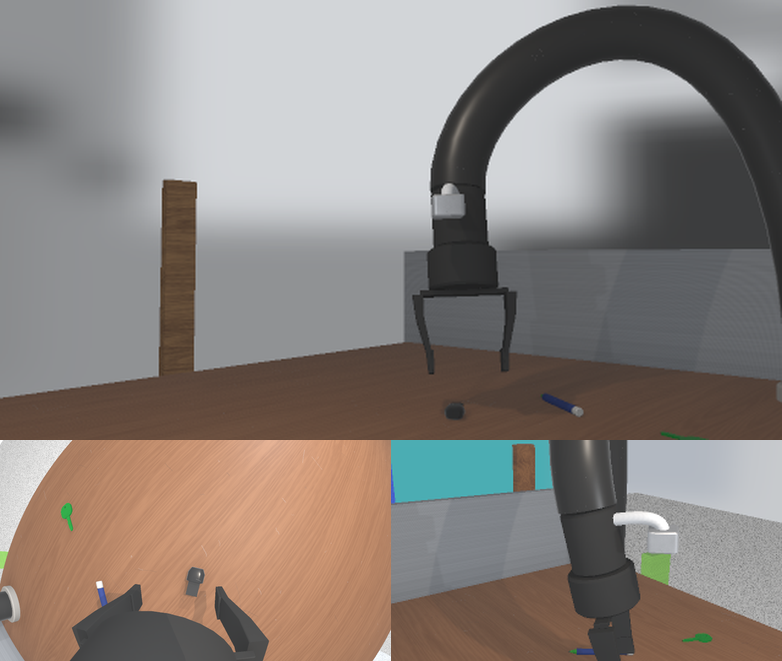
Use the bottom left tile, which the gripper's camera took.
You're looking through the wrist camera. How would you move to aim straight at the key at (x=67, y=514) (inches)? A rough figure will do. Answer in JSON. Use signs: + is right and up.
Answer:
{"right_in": -8, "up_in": 4}
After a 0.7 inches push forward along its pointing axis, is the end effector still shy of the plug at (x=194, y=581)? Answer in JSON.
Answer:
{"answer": true}
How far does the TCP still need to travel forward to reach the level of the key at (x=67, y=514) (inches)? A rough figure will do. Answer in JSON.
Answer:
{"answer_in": 3}
